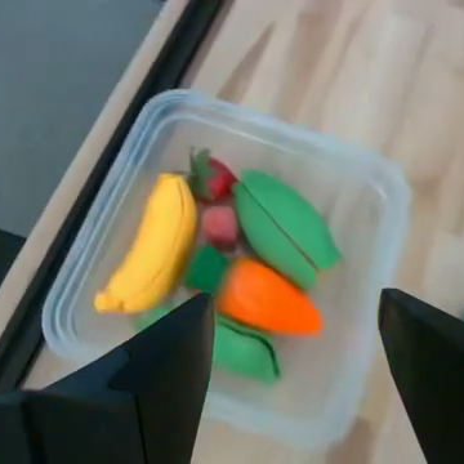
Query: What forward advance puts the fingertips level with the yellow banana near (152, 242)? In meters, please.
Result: 0.15 meters
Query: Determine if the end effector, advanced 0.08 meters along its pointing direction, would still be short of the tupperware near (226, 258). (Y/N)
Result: Y
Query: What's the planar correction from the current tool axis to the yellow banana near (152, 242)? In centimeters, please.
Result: left: 8 centimeters, then down: 4 centimeters
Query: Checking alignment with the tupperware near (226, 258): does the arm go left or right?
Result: left
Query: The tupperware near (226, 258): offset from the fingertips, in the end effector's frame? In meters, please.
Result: left: 0.03 meters, then down: 0.05 meters, then forward: 0.15 meters
